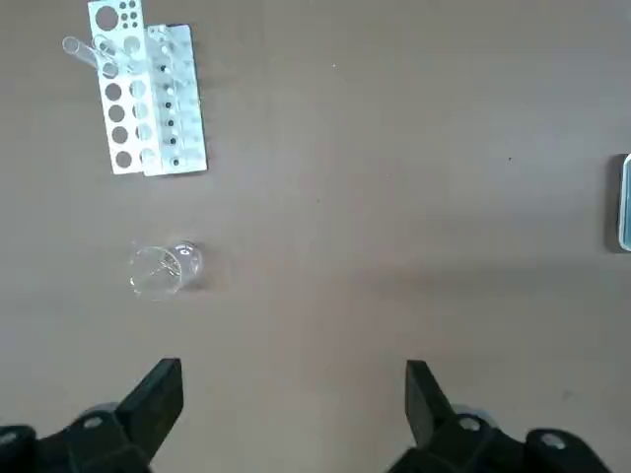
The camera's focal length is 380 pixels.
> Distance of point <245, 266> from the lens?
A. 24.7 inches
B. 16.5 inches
A
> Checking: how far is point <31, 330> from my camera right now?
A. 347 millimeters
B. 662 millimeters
B
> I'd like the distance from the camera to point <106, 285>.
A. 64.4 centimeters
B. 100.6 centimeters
A
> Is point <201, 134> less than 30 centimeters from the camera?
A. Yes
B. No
B
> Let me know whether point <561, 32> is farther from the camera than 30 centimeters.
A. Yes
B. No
A
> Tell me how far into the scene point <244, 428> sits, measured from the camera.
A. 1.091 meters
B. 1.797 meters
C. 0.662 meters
C
